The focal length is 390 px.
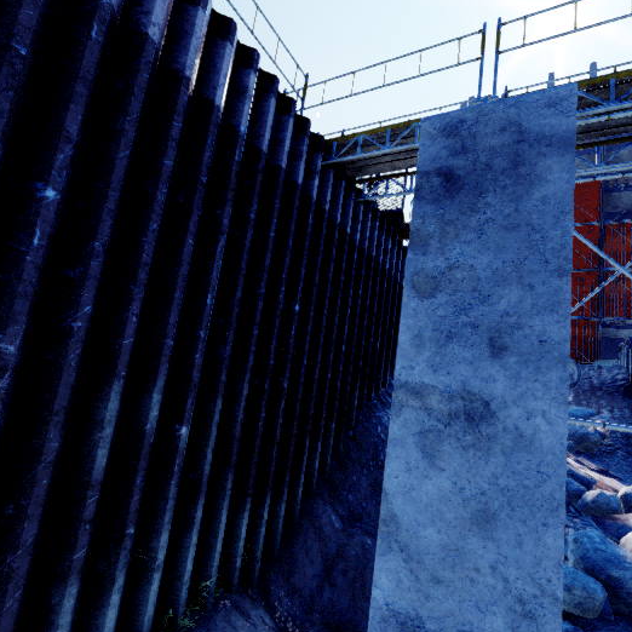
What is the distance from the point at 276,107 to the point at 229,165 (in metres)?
1.76

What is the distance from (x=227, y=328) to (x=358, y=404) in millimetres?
5026

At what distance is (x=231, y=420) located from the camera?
5.37m

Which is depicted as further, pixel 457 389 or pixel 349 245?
pixel 349 245

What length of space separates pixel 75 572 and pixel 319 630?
3755 millimetres

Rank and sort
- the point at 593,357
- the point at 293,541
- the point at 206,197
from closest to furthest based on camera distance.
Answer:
the point at 206,197
the point at 293,541
the point at 593,357

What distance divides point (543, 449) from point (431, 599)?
667mm

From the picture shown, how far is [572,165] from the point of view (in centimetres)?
150

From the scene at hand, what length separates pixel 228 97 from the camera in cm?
520

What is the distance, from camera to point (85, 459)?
3.60 meters

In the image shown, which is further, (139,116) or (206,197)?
(206,197)

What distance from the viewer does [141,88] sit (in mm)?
3904

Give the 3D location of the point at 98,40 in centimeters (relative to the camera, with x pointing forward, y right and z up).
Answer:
(351, -201, 255)

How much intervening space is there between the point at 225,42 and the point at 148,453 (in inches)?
201

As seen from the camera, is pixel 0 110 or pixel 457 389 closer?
pixel 457 389

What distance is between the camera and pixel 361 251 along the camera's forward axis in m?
9.01

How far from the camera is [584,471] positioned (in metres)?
13.1

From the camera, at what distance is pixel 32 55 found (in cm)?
310

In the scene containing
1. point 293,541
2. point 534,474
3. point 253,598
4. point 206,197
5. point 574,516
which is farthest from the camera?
point 574,516

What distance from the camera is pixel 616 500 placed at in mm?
10314

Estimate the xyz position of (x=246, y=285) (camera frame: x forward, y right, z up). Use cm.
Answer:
(566, -103, 46)

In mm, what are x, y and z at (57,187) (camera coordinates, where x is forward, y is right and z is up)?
(3250, -2222, 1108)

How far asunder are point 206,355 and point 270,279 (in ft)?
5.67
